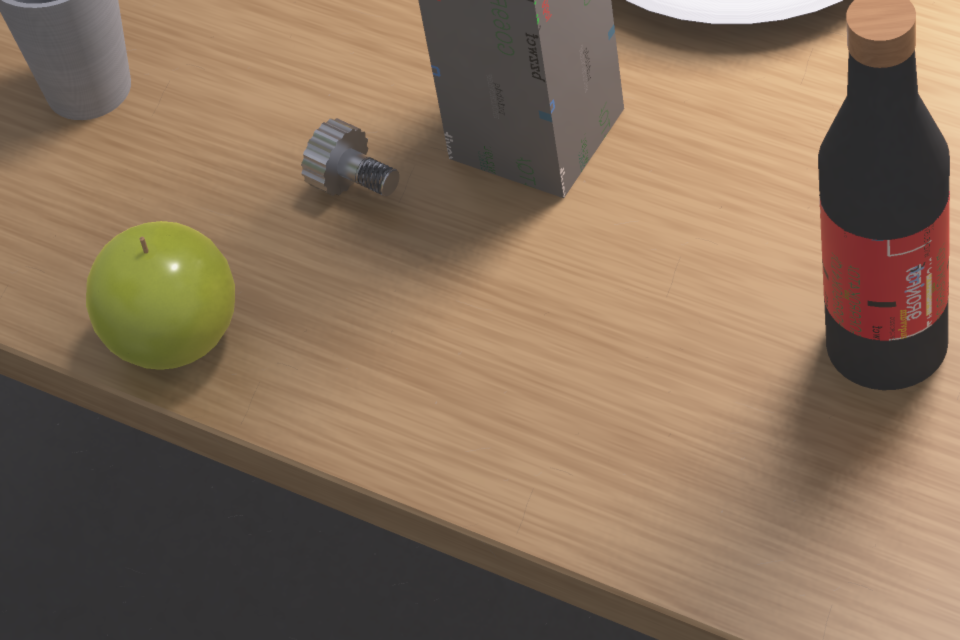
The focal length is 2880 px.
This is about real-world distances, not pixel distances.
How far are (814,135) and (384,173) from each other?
0.227 metres

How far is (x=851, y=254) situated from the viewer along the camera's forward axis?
1336 mm

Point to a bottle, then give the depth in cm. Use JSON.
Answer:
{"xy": [884, 210], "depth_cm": 130.3}

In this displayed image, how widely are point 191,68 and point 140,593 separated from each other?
0.993m

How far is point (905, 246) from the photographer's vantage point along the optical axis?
52.14 inches

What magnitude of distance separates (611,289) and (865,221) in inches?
7.60

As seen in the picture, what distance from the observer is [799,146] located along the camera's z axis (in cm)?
151.4

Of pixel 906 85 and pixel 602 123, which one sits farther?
pixel 602 123

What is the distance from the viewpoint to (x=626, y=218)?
1.497 meters

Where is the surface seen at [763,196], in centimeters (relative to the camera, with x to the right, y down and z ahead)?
(14.7, -6.4, 149.5)

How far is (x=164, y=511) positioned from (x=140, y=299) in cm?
116.2

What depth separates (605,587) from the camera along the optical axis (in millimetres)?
1359

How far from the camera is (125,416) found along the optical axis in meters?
1.482

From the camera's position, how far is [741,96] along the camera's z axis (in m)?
1.541

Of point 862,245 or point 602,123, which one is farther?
point 602,123

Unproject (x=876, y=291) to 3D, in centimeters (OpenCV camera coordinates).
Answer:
(18.6, -1.3, 135.0)

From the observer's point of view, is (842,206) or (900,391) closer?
(842,206)

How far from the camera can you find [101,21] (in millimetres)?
1535
